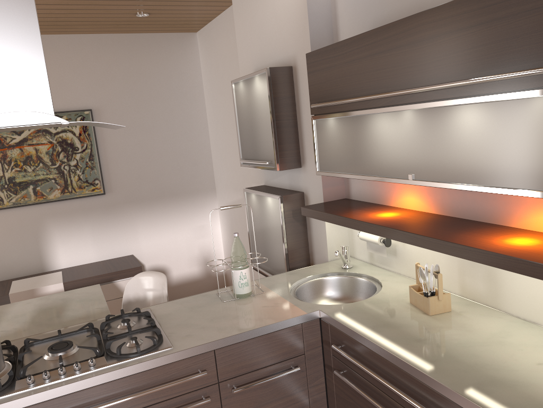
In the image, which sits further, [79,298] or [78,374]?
[79,298]

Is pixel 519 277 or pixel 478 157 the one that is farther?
pixel 519 277

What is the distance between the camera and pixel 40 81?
1.64 metres

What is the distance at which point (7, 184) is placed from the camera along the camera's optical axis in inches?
163

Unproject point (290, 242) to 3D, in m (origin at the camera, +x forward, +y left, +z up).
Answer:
(2.89, -0.12, -0.24)

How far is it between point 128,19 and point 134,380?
125 inches

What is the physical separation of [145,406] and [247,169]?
8.35 ft

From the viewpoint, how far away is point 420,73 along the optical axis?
1.63 m

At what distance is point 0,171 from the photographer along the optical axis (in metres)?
4.10

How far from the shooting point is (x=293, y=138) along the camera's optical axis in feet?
9.24

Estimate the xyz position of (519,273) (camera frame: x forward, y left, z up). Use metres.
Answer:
(1.41, -0.75, -0.21)

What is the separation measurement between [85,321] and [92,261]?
203cm

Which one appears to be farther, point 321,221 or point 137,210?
point 137,210

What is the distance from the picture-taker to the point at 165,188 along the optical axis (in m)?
4.74

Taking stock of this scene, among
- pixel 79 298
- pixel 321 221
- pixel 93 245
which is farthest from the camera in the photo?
pixel 93 245

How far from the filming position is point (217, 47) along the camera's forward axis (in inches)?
167

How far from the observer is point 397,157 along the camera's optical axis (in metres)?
1.81

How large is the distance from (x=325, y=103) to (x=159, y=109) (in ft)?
9.41

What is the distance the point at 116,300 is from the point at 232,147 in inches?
67.1

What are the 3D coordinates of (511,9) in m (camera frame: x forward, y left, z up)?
(1.28, -0.66, 0.53)

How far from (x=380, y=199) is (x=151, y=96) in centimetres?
294

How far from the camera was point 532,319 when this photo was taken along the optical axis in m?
1.75

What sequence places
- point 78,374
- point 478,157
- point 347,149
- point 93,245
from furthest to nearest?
point 93,245, point 347,149, point 78,374, point 478,157
